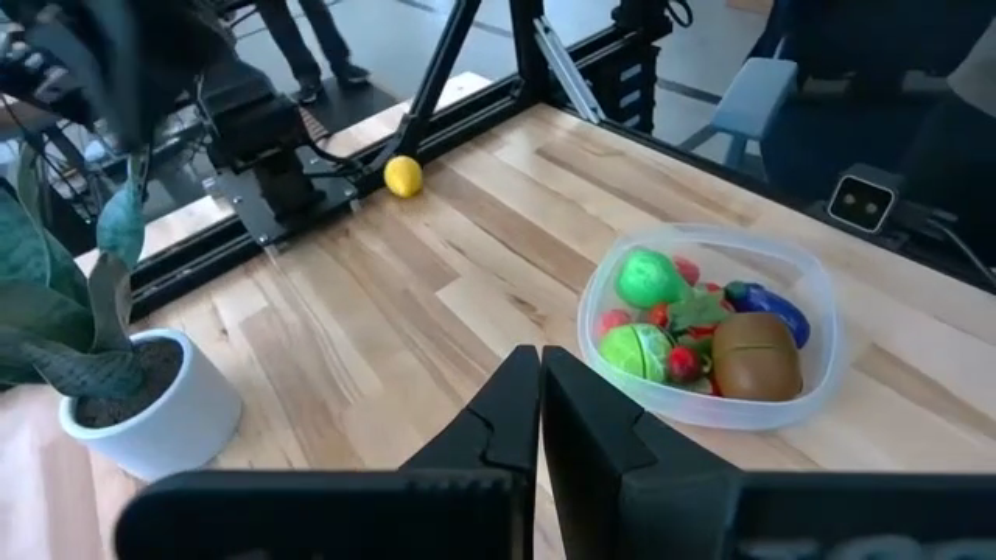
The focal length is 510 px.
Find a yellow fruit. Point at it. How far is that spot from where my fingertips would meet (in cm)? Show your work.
Where the fingertips would meet: pixel (549, 374), depth ≈ 11.0 cm
Yellow fruit: pixel (402, 170), depth ≈ 61.0 cm
Ahead = object depth - fingertip depth = 61.0 - 11.0 = 50.0 cm
Right of the fingertips ≈ -13.1 cm
Down from the fingertips ≈ -15.9 cm
Straight-line distance = √(ahead² + right² + down²) = √(50.0² + (-13.1)² + (-15.9)²) = 54.1 cm
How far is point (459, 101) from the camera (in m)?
0.725
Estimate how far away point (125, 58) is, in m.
0.307
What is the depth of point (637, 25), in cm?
81.0
